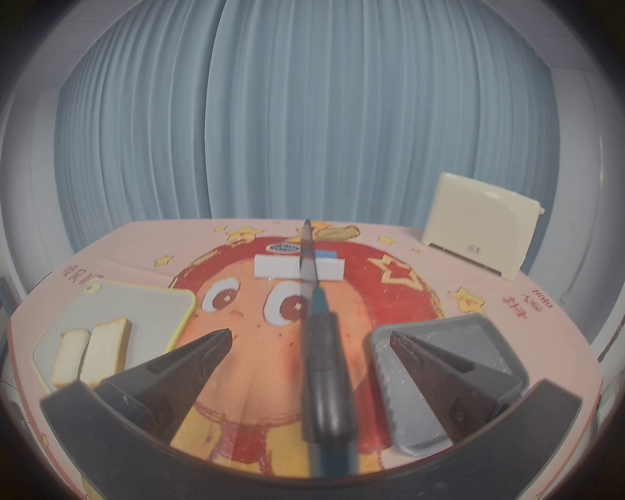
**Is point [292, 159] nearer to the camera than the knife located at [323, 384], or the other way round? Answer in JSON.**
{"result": "knife located at [323, 384]"}

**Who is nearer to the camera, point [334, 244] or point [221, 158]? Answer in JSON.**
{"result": "point [334, 244]"}

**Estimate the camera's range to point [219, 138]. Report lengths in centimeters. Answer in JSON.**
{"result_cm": 71.2}

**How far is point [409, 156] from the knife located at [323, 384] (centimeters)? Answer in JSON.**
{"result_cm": 103.2}

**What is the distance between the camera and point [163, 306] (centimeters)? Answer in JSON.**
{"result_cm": 14.8}

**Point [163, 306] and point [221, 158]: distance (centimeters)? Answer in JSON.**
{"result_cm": 88.4}

